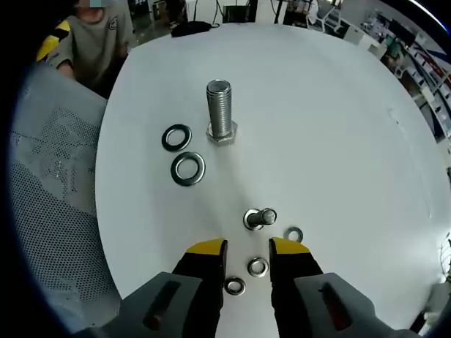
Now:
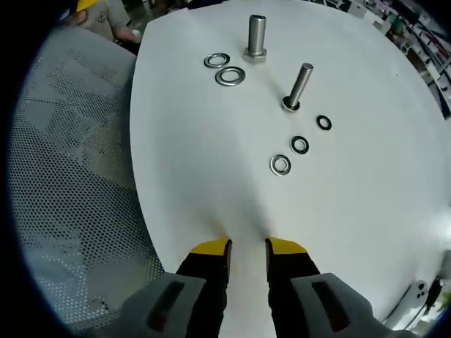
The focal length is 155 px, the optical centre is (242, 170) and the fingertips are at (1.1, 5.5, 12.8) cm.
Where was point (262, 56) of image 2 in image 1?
[229, 137]
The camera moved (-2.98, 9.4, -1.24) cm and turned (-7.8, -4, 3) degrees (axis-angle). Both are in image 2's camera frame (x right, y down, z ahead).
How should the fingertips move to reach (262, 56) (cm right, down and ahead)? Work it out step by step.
Same point in image 1: (229, 137)
Lens distortion: too large to triangulate
Depth ~ 15.8 cm
Right of the camera ~ 2.6 cm
Down from the camera ~ -14.7 cm
From the fingertips = (right, down, depth) - fingertips = (2.6, -14.7, 15.8) - (1.1, 5.5, 12.8) = (1.5, -20.2, 3.0) cm
Would closing now pinch that exact spot? no
